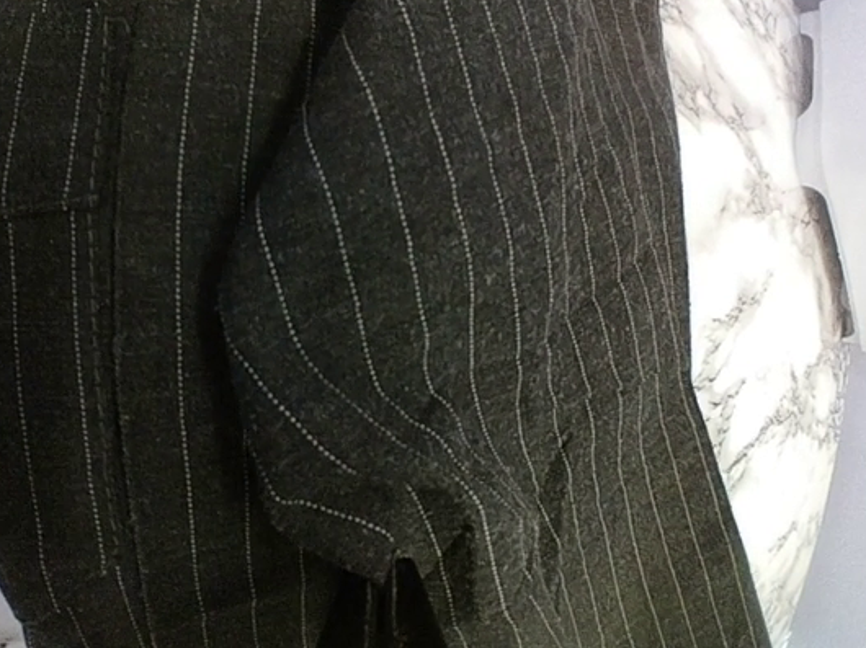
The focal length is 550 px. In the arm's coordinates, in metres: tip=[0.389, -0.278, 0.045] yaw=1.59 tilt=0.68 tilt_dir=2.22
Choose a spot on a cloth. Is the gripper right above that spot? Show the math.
Cloth: at (308, 257)
Where the gripper would land: (333, 542)
Error right in the picture ≈ -0.008 m
Error up in the picture ≈ 0.060 m
Picture right, in the arm's axes = (cos(yaw), sin(yaw)) = (cos(1.59), sin(1.59)) = (-0.019, 1.000)
Picture up, in the arm's axes = (-sin(yaw), cos(yaw)) = (-1.000, -0.019)
Move = error right × picture right + error up × picture up = -0.008 × (-0.019, 1.000) + 0.060 × (-1.000, -0.019) = (-0.060, -0.009) m
Target = tip + move = (0.389, -0.278) + (-0.060, -0.009) = (0.329, -0.287) m
Distance to move = √((-0.060)² + (-0.009)²) = 0.061 m
Lined up (within 0.02 m)? 0.061 ≥ 0.02, so no
